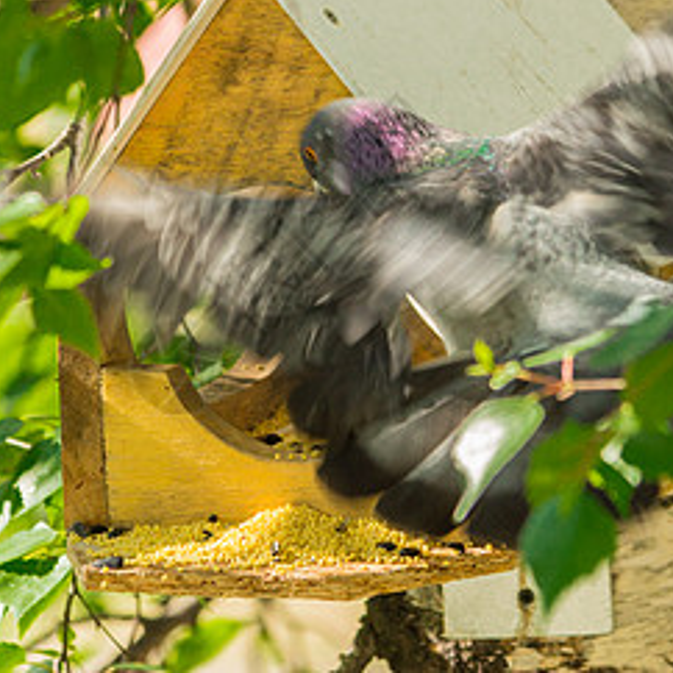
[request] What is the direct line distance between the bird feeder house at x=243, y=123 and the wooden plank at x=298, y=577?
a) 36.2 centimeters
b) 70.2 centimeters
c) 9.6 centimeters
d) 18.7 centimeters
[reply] a) 36.2 centimeters
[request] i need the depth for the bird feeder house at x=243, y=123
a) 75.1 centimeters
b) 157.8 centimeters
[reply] b) 157.8 centimeters
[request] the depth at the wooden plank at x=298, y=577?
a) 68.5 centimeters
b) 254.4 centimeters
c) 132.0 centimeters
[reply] c) 132.0 centimeters
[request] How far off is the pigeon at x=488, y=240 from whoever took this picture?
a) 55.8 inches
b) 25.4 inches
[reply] a) 55.8 inches
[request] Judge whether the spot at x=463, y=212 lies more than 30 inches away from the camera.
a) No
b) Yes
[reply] b) Yes
